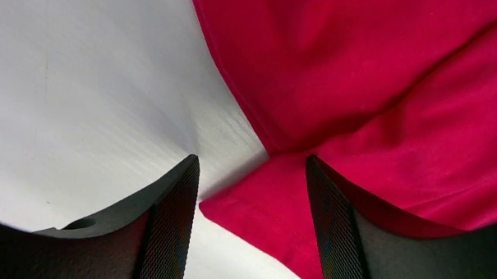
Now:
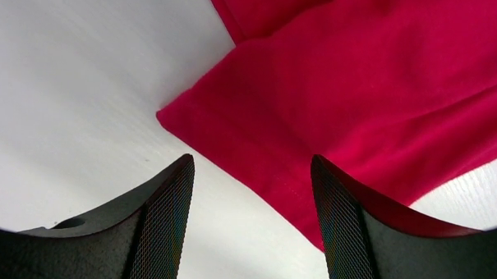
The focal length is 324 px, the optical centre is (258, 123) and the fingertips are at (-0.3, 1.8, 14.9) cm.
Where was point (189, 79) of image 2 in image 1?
[233, 181]
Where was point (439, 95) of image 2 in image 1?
[433, 192]
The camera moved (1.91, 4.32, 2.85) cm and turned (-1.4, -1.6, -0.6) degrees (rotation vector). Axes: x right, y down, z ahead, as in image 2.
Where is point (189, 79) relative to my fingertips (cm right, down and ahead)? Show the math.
Match in image 1: (233, 181)
Lens distortion: small
Corrected for the turn = (233, 181) rotated by (1.4, 1.6, 0.6) degrees = (242, 173)
Shift in y = 173 - 79 = 94 px
Pixels from centre = 173 - 123 = 50 px
Depth = (focal length × move down - pixels from centre × move ahead) / shift = (324 × 4.32 - 50 × 2.85) / 94 = (1399.68 - 142.5) / 94 = 1257.18 / 94 = 13.4 cm
Right of the camera = (x - centre x) × depth / focal length = (189 - 258) × 13.4 / 324 = -2.9 cm
Down from the camera = (y - centre y) × depth / focal length = (79 - 123) × 13.4 / 324 = -1.8 cm
From the fingertips = (right, down, depth) - fingertips = (-2.9, -1.8, 13.4) - (-0.3, 1.8, 14.9) = (-2.6, -3.6, -1.5) cm
Is that point where the fingertips would close? no
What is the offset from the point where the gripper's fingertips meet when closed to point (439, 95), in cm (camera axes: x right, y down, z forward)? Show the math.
Match in image 1: (433, 192)
Lens distortion: small
Corrected for the turn = (433, 192) rotated by (1.4, 1.6, 0.6) degrees = (443, 187)
Shift in y = 187 - 95 = 92 px
Pixels from centre = 187 - 123 = 64 px
Depth = (focal length × move down - pixels from centre × move ahead) / shift = (324 × 4.32 - 64 × 2.85) / 92 = (1399.68 - 182.4) / 92 = 1217.28 / 92 = 13.2 cm
Right of the camera = (x - centre x) × depth / focal length = (439 - 258) × 13.2 / 324 = 7.4 cm
Down from the camera = (y - centre y) × depth / focal length = (95 - 123) × 13.2 / 324 = -1.1 cm
From the fingertips = (right, down, depth) - fingertips = (7.4, -1.1, 13.2) - (-0.3, 1.8, 14.9) = (7.7, -2.9, -1.7) cm
Is that point where the fingertips would close? no
